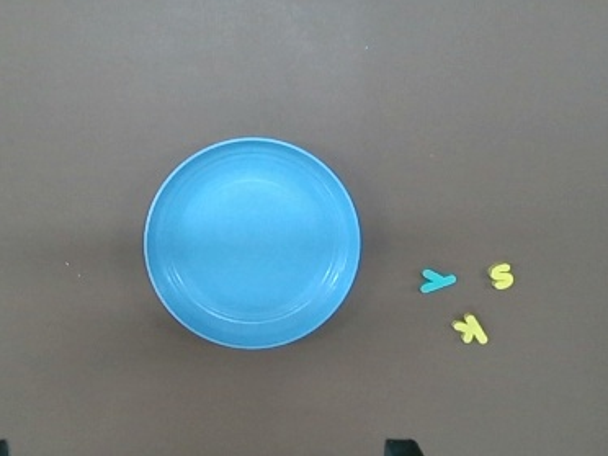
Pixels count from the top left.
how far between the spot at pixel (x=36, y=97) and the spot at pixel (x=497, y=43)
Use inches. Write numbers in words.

Seventeen inches.

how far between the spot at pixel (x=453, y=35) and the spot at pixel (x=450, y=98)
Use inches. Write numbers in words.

Two inches.

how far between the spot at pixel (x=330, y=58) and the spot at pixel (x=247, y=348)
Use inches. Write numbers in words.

Eleven inches.

